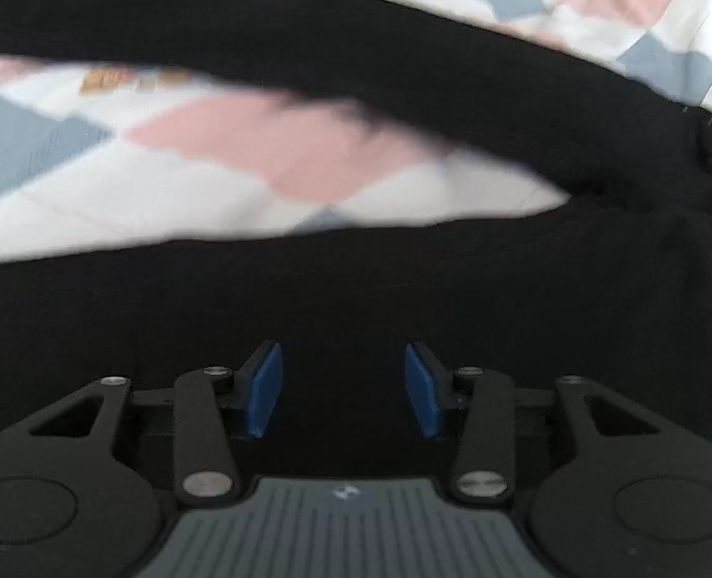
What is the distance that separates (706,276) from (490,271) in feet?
0.567

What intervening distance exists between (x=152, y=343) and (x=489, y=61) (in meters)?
0.320

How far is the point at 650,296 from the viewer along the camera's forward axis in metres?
0.244

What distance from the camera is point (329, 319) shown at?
19.4 cm

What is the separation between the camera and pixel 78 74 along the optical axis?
253 millimetres

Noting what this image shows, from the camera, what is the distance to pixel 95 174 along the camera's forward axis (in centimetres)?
21.6

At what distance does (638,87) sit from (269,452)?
18.45 inches

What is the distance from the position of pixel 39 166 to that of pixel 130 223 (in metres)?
0.077

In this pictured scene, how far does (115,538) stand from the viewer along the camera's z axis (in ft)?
0.160

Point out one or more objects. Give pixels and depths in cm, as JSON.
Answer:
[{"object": "checked bedspread", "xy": [10, 138], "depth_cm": 21.6}, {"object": "black trousers", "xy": [418, 101], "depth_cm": 28.7}]

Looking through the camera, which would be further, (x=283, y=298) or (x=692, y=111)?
(x=692, y=111)

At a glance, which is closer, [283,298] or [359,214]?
[283,298]

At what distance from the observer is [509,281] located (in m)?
0.225

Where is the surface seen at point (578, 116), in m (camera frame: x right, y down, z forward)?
(0.179, -0.134, 0.327)

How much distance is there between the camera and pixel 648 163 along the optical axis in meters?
0.328

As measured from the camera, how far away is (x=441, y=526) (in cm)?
5.6

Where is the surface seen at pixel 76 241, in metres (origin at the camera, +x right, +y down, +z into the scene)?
(-0.133, -0.020, 0.195)

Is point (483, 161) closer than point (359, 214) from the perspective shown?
No
